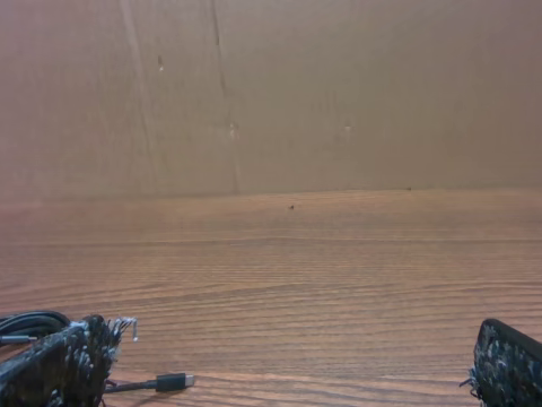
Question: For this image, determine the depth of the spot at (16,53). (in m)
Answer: around 0.62 m

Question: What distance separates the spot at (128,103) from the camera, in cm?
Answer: around 62 cm

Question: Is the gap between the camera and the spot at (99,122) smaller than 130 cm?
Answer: yep

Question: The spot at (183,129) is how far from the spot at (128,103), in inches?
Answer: around 4 in

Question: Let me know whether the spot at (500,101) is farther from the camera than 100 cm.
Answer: nope

